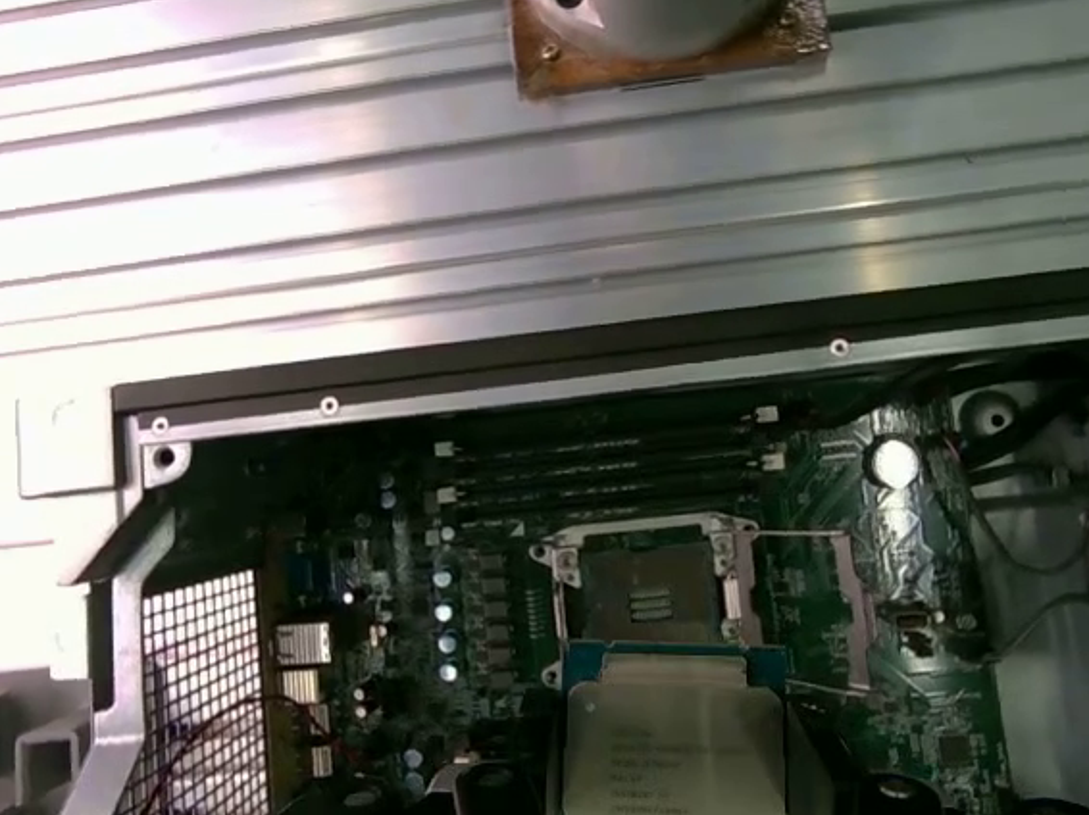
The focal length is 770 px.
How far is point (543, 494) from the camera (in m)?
0.35
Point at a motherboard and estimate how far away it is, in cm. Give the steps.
Pixel: (460, 560)
Edges: (271, 625), (982, 599)
Size in pixels = √((982 - 271)² + (625 - 599)²) = 711 px
Physical size ≈ 30.6 cm
Depth = focal length × physical size / size in pixels = 770 × 30.6 / 711 = 33.1 cm
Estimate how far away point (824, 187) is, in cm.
37.9
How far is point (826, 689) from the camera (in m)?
0.33
